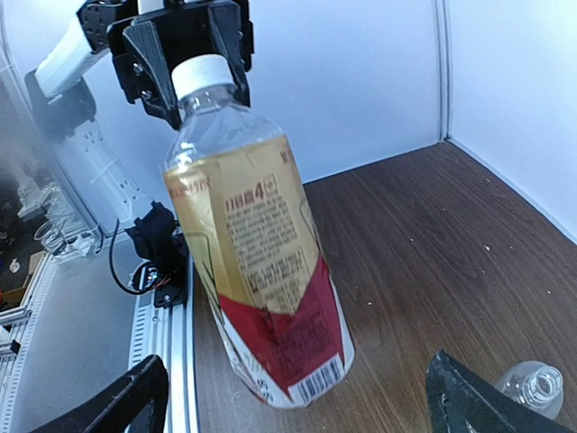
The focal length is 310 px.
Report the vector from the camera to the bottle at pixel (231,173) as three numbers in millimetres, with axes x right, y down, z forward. [-25, -17, 124]
